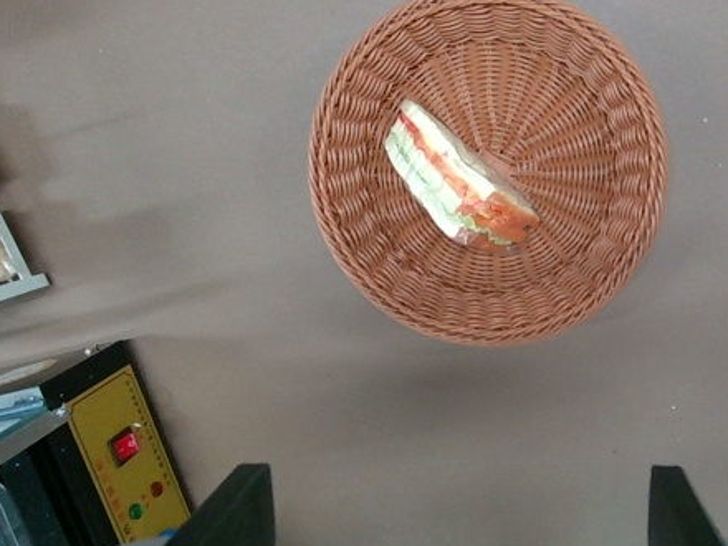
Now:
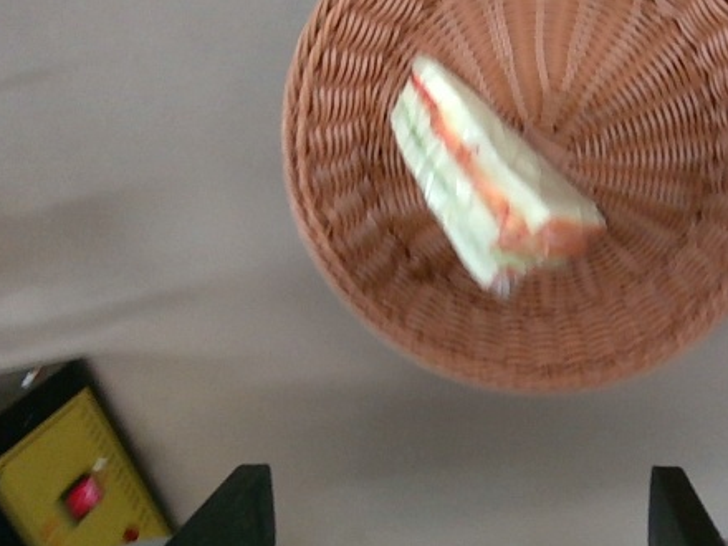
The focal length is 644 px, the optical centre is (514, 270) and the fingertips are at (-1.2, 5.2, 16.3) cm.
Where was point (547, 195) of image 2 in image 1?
[493, 182]
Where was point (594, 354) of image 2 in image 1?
[534, 319]
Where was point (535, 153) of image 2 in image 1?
[487, 166]
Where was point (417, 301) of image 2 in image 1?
[401, 280]
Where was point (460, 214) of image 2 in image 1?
[434, 194]
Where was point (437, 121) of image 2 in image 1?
[419, 139]
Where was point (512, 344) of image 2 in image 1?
[472, 313]
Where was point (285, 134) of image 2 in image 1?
[311, 150]
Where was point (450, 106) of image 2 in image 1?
[428, 129]
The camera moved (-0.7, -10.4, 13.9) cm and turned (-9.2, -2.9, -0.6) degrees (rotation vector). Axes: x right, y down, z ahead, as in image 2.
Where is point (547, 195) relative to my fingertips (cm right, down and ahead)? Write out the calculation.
Match in image 1: (493, 182)
Lens distortion: small
With the camera's turn undone = (493, 182) rotated by (9.2, 2.9, 0.6) degrees = (527, 73)
Parallax in y = 73 - 195 = -122 px
Pixels from centre = 73 - 270 = -197 px
Depth = (focal length × move down - pixels from centre × move ahead) / parallax = (644 × (-10.4) - (-197) × 13.9) / (-122) = (-6697.6 - (-2738.3)) / (-122) = -3959.3 / (-122) = 32.5 cm
Right of the camera = (x - centre x) × depth / focal length = (547 - 514) × 32.5 / 644 = 1.7 cm
Down from the camera = (y - centre y) × depth / focal length = (195 - 270) × 32.5 / 644 = -3.8 cm
From the fingertips = (right, down, depth) - fingertips = (1.7, -3.8, 32.5) - (-1.2, 5.2, 16.3) = (2.9, -9.0, 16.2) cm
Between the fingers? no
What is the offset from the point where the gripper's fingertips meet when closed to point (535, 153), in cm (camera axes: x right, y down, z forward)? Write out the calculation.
Match in image 1: (487, 166)
Lens distortion: small
With the camera's turn undone = (487, 166) rotated by (9.2, 2.9, 0.6) degrees = (521, 56)
Parallax in y = 56 - 153 = -97 px
Pixels from centre = 56 - 270 = -214 px
Depth = (focal length × move down - pixels from centre × move ahead) / parallax = (644 × (-10.4) - (-214) × 13.9) / (-97) = (-6697.6 - (-2974.6)) / (-97) = -3723 / (-97) = 38.4 cm
Right of the camera = (x - centre x) × depth / focal length = (535 - 514) × 38.4 / 644 = 1.3 cm
Down from the camera = (y - centre y) × depth / focal length = (153 - 270) × 38.4 / 644 = -7.0 cm
From the fingertips = (right, down, depth) - fingertips = (1.3, -7.0, 38.4) - (-1.2, 5.2, 16.3) = (2.5, -12.2, 22.1) cm
Between the fingers? no
